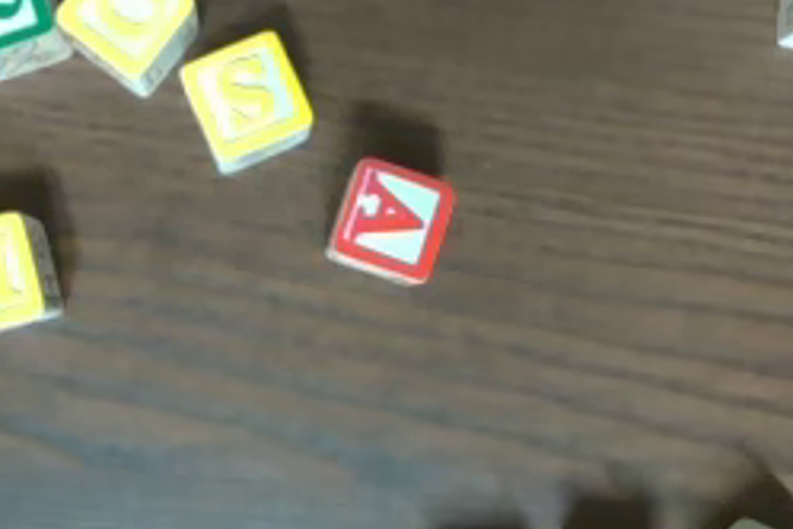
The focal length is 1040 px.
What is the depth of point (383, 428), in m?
0.32
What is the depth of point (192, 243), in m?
0.32
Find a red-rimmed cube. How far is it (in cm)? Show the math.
Position in the image: (390, 227)
Edge pixels: (376, 271), (410, 169)
Apparent size = sqrt((410 - 376)^2 + (271 - 169)^2) = 108 px
Physical size: about 3.1 cm
Depth = focal length * physical size / apparent size = 1040 * 3.1 / 108 = 29.9 cm
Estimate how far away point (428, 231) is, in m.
0.30
